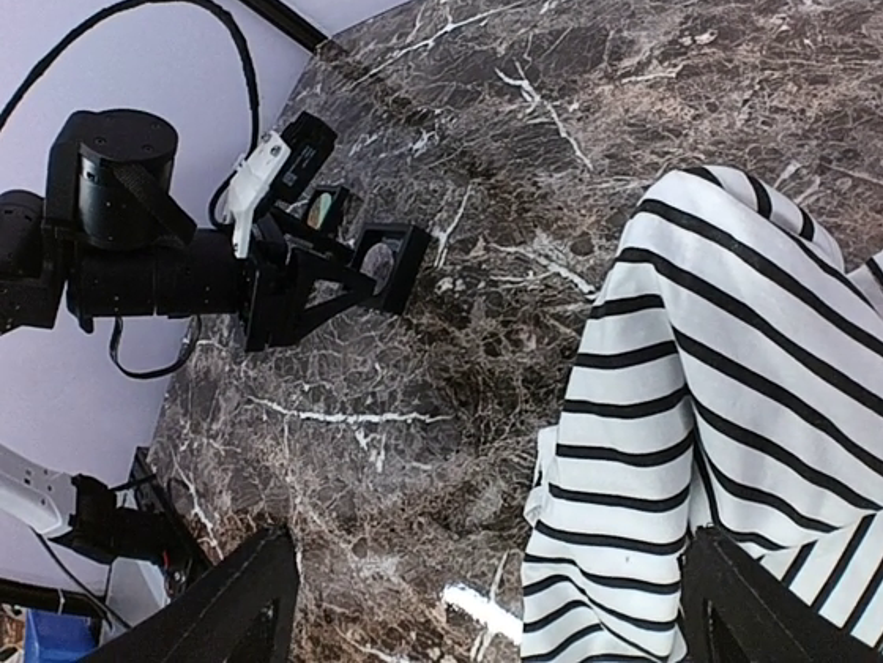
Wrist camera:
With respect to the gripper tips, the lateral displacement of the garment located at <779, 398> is 9.7 cm to the right.
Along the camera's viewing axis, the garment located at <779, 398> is 16.2 cm out.
